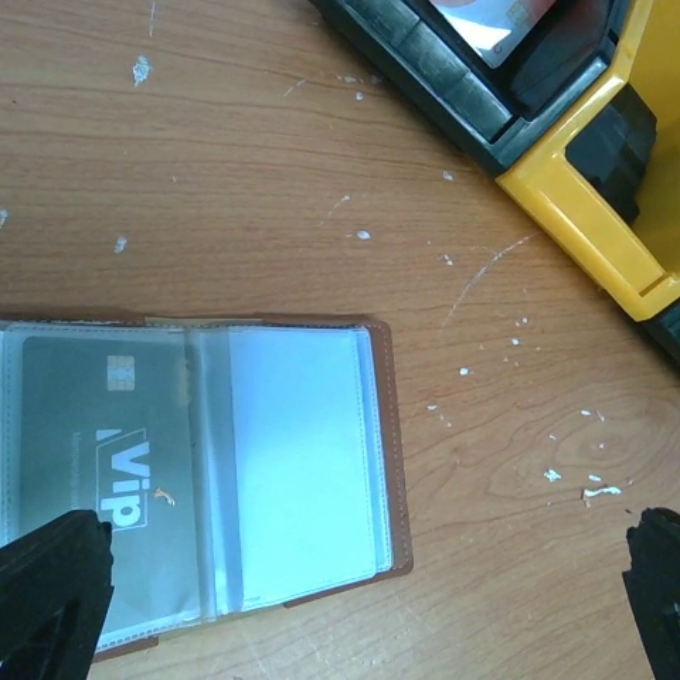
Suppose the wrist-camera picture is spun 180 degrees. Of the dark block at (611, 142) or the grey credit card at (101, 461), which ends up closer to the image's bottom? the dark block
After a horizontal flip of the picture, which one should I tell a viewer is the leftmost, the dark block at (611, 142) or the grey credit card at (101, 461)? the dark block
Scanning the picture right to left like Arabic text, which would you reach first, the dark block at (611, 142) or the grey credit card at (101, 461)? the dark block
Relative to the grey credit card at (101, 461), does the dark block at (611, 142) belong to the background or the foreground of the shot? the background
